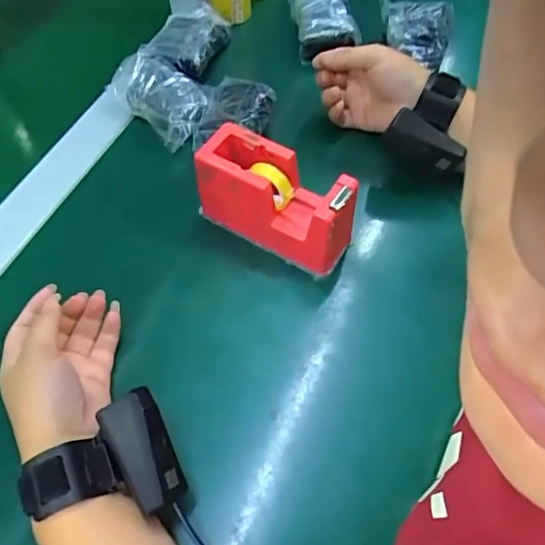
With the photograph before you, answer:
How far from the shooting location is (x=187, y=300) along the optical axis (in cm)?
46.0

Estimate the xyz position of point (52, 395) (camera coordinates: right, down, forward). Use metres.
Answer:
(-0.136, 0.076, 0.323)

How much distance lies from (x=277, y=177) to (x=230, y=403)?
0.196 meters

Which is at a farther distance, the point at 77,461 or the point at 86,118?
the point at 86,118

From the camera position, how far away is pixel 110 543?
0.290 meters

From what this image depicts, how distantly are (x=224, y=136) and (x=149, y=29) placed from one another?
36.8 cm

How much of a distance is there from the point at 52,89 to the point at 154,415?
0.706 m

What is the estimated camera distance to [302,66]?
568mm

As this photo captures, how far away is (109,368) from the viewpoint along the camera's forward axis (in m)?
0.391

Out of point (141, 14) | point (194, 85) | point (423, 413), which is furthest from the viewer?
point (141, 14)

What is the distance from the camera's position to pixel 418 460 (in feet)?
1.245

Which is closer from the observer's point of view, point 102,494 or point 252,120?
point 102,494

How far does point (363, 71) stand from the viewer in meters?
0.470

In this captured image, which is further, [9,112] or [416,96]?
[9,112]

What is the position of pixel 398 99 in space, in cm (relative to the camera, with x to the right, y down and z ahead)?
(11.1, -15.3, 46.2)

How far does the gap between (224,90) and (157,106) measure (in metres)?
0.067

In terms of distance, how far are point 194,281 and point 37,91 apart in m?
0.602

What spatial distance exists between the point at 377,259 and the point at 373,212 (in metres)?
0.049

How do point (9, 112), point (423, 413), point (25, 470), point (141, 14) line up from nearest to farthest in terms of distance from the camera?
point (25, 470), point (423, 413), point (141, 14), point (9, 112)

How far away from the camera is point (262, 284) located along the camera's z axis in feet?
1.489

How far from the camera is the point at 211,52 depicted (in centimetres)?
54.2

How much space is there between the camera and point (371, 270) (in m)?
0.450

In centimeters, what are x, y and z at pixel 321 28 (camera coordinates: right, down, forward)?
(5.2, -25.8, 55.2)
